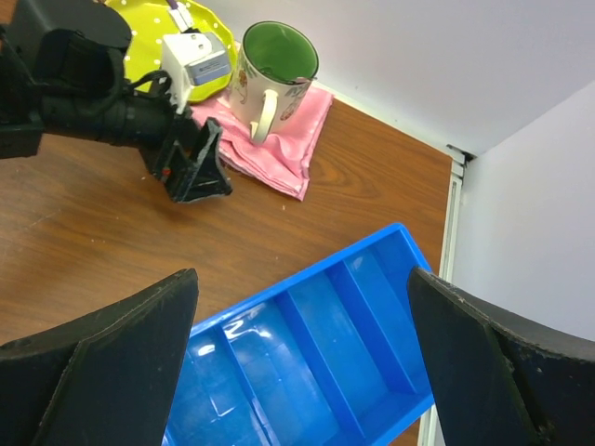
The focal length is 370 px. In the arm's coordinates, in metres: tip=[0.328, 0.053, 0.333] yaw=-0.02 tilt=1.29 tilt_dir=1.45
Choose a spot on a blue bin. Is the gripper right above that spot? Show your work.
Blue bin: at (312, 361)
Spot straight below the gripper: (216, 343)
Offset right in the picture ≈ 0.112 m
Offset up in the picture ≈ -0.019 m
Picture right, in the arm's axes = (cos(yaw), sin(yaw)) = (cos(-0.02), sin(-0.02)) = (1.000, -0.020)
Picture up, in the arm's axes = (-sin(yaw), cos(yaw)) = (0.020, 1.000)
Move = offset right × picture right + offset up × picture up = 0.112 × (1.000, -0.020) + (-0.019) × (0.020, 1.000) = (0.112, -0.021) m
New position = tip + move = (0.328, 0.053) + (0.112, -0.021) = (0.440, 0.032) m
Length of the move = √(0.112² + (-0.021)²) = 0.114 m
Lined up (within 0.02 m)? 0.114 ≥ 0.02, so no
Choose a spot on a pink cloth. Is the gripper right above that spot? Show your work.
Pink cloth: at (280, 162)
Spot straight below the gripper: (216, 343)
Offset right in the picture ≈ 0.063 m
Offset up in the picture ≈ 0.246 m
Picture right, in the arm's axes = (cos(yaw), sin(yaw)) = (cos(-0.02), sin(-0.02)) = (1.000, -0.020)
Picture up, in the arm's axes = (-sin(yaw), cos(yaw)) = (0.020, 1.000)
Move = offset right × picture right + offset up × picture up = 0.063 × (1.000, -0.020) + 0.246 × (0.020, 1.000) = (0.068, 0.245) m
New position = tip + move = (0.328, 0.053) + (0.068, 0.245) = (0.396, 0.298) m
Length of the move = √(0.068² + 0.245²) = 0.254 m
Lined up (within 0.02 m)? 0.254 ≥ 0.02, so no
